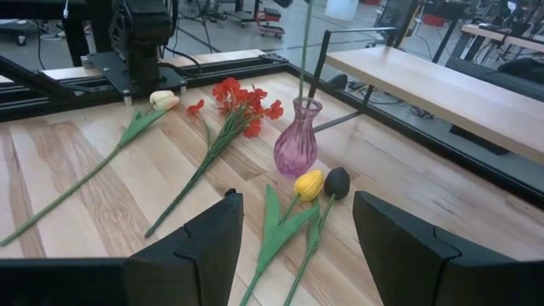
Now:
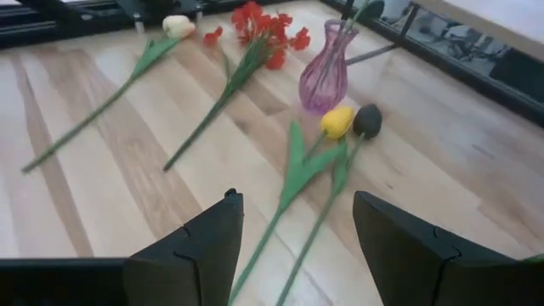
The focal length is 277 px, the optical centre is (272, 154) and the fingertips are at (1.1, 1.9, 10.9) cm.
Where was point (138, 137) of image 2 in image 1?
[120, 205]
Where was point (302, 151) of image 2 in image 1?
[278, 214]
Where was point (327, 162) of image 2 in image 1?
[302, 223]
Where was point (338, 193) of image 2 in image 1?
[312, 254]
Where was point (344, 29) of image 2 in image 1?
[311, 104]
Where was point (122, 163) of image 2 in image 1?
[104, 232]
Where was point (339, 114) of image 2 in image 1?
[311, 177]
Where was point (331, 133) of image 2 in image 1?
[305, 196]
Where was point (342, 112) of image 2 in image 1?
[314, 176]
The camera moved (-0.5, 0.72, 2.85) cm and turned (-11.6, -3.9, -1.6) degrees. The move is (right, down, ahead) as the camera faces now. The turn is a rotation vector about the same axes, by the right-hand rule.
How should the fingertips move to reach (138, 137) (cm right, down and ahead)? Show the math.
In image 1: (120, 205)
Lens distortion: small
With the camera's turn undone = (120, 205) rotated by (11.6, 3.9, 1.6) degrees = (145, 144)
Disparity in x = 145 - 138 = 7 px, too small to triangulate
Depth: about 30.2 cm
Right of the camera: about -14.8 cm
Down from the camera: about -1.9 cm
Offset = (right, down, depth) - fingertips = (-14.8, -1.9, 30.2) - (1.1, 1.9, 10.9) = (-15.9, -3.8, 19.3) cm
Would closing now pinch that exact spot? no
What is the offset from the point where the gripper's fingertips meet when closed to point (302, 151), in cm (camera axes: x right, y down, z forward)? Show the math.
In image 1: (278, 214)
Lens distortion: small
With the camera's turn undone = (278, 214) rotated by (11.6, 3.9, 1.6) degrees = (296, 158)
Disparity in y = 158 - 151 = 7 px, too small to triangulate
Depth: about 30.3 cm
Right of the camera = (x - centre x) * depth / focal length = (302 - 272) * 30.3 / 277 = 3.3 cm
Down from the camera = (y - centre y) * depth / focal length = (151 - 154) * 30.3 / 277 = -0.3 cm
Offset = (right, down, depth) - fingertips = (3.3, -0.3, 30.3) - (1.1, 1.9, 10.9) = (2.2, -2.2, 19.4) cm
Would closing now pinch that exact spot? no
